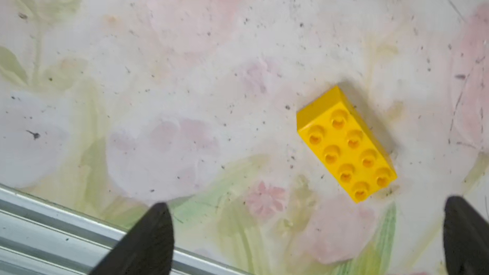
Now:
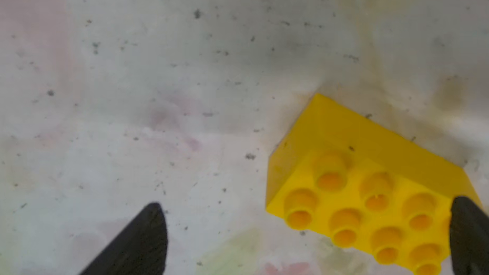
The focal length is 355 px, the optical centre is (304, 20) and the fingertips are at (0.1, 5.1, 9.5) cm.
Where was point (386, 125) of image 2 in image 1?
[361, 115]
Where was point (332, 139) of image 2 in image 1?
[343, 105]
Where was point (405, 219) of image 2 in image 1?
[360, 159]
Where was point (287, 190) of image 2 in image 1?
[313, 124]
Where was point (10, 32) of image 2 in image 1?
out of view
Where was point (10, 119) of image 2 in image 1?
[178, 39]
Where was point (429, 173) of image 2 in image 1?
[376, 144]
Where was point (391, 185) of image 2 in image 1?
[361, 138]
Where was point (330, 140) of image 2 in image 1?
[342, 105]
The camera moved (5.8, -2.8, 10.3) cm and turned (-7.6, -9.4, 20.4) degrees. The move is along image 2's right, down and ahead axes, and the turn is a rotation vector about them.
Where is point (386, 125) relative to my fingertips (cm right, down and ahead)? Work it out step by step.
In image 1: (361, 115)
Lens distortion: small
Corrected for the turn = (361, 115) rotated by (7.6, 9.4, -20.4) degrees = (442, 33)
Parallax in y = 33 - 125 = -92 px
Pixels from centre = 33 - 20 = 13 px
Depth = (focal length * move down - pixels from centre * move ahead) / parallax = (355 * (-2.8) - 13 * 10.3) / (-92) = (-994 - 133.9) / (-92) = -1127.9 / (-92) = 12.3 cm
Right of the camera ~ 2.9 cm
Down from the camera ~ 3.4 cm
From the fingertips = (right, down, depth) - fingertips = (2.9, 3.4, 12.3) - (0.1, 5.1, 9.5) = (2.8, -1.7, 2.8) cm
Between the fingers? no
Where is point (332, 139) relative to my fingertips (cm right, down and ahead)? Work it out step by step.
In image 1: (343, 105)
Lens distortion: small
Corrected for the turn = (343, 105) rotated by (7.6, 9.4, -20.4) degrees = (421, 30)
Parallax in y = 30 - 139 = -109 px
Pixels from centre = 30 - 20 = 10 px
Depth = (focal length * move down - pixels from centre * move ahead) / parallax = (355 * (-2.8) - 10 * 10.3) / (-109) = (-994 - 103) / (-109) = -1097 / (-109) = 10.1 cm
Right of the camera ~ 0.8 cm
Down from the camera ~ 3.1 cm
From the fingertips = (right, down, depth) - fingertips = (0.8, 3.1, 10.1) - (0.1, 5.1, 9.5) = (0.7, -2.0, 0.6) cm
Between the fingers? maybe
